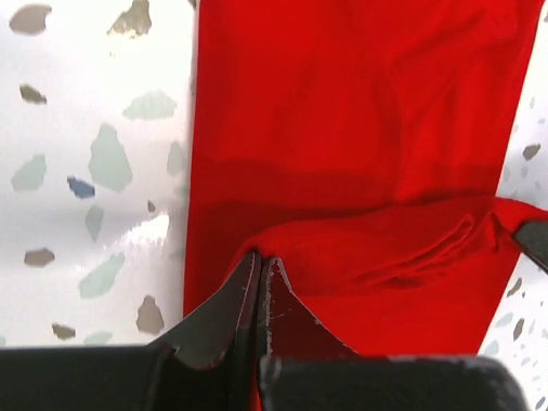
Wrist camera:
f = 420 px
Can you tell how far the spot at pixel [519, 147] is from the camera?
1. 51 cm
2. 167 cm
3. 92 cm
4. 28 cm
-> 4
I need the actual distance from the spot at pixel [15, 225] to the spot at pixel [366, 236], not the on-screen one.
1. 8 cm
2. 15 cm
3. 5 cm
-> 2
In terms of depth, which comes first from the camera: the spot at pixel [15, 225] or the spot at pixel [325, 124]?
1. the spot at pixel [325, 124]
2. the spot at pixel [15, 225]
-> 2
